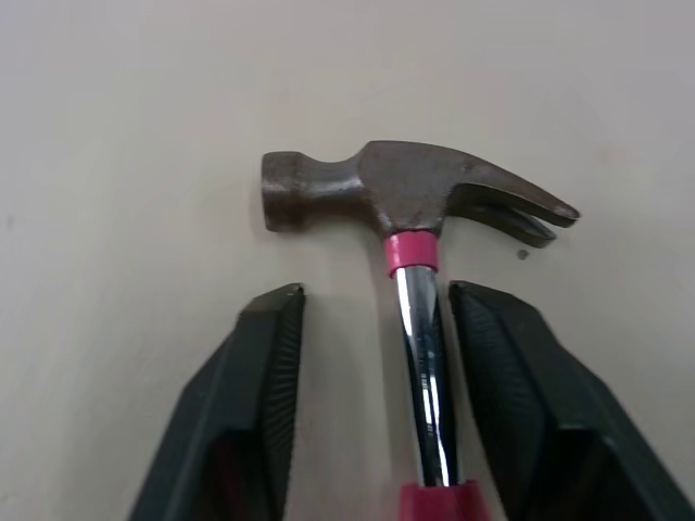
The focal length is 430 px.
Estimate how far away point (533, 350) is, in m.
0.066
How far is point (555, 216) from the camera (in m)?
0.097
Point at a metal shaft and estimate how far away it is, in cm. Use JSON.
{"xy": [416, 282], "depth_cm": 9.2}
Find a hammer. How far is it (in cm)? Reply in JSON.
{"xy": [399, 187], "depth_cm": 9.6}
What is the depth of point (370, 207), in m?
0.096
